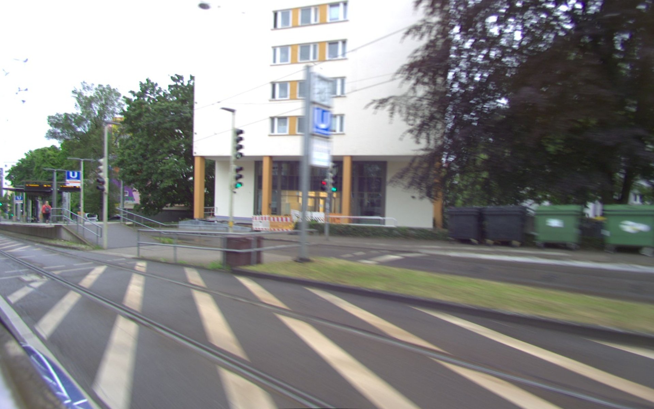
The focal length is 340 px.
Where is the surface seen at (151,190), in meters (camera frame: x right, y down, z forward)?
(-19.33, -1.41, 38.54)

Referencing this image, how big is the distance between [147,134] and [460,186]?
31676mm

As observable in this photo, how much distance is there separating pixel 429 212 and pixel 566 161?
525 inches

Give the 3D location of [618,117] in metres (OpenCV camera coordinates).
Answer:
(9.92, -2.78, 11.38)

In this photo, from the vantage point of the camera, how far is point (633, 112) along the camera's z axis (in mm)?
11673

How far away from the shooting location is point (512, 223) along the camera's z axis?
11.7m

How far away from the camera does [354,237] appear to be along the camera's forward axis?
17285 millimetres

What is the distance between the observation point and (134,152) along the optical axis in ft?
116

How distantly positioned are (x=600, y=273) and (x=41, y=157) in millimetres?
90475

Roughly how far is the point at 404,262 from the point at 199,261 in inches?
252

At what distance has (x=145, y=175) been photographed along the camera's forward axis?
35.5m

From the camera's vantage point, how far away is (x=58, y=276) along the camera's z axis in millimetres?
8577

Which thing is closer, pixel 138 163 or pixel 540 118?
pixel 540 118

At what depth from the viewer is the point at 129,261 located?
1093 centimetres

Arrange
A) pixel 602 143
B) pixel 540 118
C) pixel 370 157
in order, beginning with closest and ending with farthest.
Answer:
pixel 602 143, pixel 540 118, pixel 370 157

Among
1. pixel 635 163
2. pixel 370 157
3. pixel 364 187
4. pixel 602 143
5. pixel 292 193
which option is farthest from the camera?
pixel 292 193

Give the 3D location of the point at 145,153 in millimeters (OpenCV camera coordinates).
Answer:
(-19562, -5378, 37808)

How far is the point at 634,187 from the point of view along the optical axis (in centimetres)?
1367

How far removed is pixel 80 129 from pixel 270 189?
30.2m

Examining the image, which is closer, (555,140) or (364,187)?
(555,140)

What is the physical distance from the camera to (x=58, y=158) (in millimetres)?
72562

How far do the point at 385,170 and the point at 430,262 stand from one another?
57.3 feet

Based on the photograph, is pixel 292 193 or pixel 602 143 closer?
pixel 602 143
